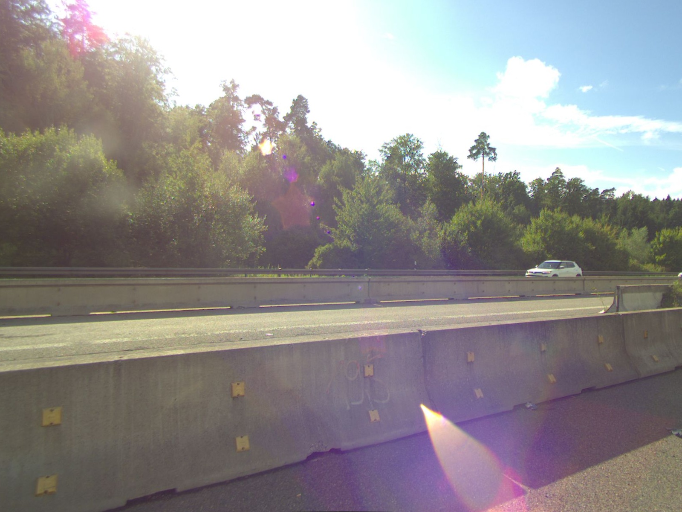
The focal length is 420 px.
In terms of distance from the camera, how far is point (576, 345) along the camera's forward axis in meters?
5.13

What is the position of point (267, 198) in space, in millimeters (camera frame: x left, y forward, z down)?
(7850, 45297, -5936)

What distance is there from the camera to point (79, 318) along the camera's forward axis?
8.46m

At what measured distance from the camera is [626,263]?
167 ft

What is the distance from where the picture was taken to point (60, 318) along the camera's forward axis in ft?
27.7

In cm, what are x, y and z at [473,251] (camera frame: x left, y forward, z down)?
(-1173, 3710, -39)

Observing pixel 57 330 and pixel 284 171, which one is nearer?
pixel 57 330

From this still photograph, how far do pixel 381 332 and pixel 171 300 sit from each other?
5.78 metres

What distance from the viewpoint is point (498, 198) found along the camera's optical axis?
126ft

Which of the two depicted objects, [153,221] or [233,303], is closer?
[233,303]

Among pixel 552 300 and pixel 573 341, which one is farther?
pixel 552 300

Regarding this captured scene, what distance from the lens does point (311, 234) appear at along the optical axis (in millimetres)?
41768

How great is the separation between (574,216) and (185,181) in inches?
1681

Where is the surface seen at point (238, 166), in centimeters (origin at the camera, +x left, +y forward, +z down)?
(1096, 4509, -922)

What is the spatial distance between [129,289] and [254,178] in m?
36.8

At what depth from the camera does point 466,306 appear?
1174 cm

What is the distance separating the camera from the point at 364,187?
33401 mm

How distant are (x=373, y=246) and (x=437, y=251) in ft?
21.9

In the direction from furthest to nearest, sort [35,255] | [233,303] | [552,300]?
[35,255], [552,300], [233,303]

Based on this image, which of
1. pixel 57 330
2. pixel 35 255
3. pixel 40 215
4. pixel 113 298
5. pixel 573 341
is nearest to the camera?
pixel 573 341

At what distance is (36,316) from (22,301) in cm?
69

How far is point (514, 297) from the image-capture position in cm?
1496

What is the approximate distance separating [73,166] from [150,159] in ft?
68.3
